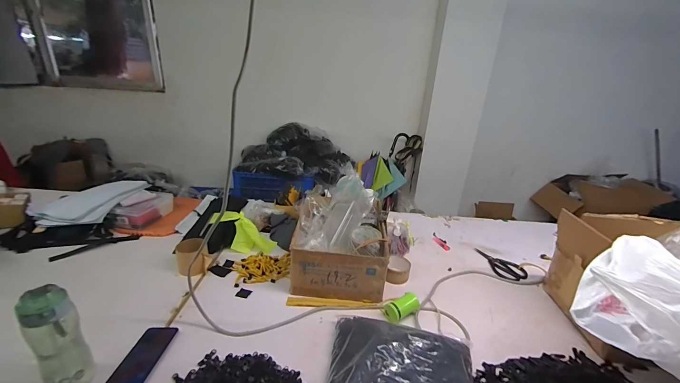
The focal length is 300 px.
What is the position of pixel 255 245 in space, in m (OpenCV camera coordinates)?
(-0.280, 0.177, 1.002)

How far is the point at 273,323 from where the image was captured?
739 mm

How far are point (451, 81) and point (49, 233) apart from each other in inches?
94.95

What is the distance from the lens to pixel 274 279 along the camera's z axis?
875mm

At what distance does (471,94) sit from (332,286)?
6.837 ft

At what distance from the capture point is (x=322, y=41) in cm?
238.8

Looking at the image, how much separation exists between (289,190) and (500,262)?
0.812 metres

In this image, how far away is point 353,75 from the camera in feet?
8.307

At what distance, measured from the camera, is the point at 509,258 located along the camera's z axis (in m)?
1.058

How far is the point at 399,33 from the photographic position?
2.422 metres

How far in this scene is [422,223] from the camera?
1.268 m

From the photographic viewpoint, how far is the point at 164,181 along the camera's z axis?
224.5cm

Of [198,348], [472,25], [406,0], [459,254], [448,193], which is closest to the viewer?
[198,348]

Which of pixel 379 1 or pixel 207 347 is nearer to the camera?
pixel 207 347

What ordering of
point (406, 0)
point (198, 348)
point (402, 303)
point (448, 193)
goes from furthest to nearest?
point (448, 193)
point (406, 0)
point (402, 303)
point (198, 348)

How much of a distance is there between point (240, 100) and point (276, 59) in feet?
1.386

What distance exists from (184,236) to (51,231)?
38.0cm

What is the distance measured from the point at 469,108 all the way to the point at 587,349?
6.535 ft

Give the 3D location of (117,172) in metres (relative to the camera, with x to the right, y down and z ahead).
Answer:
(-1.666, -0.140, 2.259)

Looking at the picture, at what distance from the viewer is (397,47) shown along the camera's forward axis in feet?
8.088

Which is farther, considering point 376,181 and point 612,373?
point 376,181

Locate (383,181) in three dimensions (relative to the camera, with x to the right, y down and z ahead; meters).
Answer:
(0.330, -0.078, 2.316)
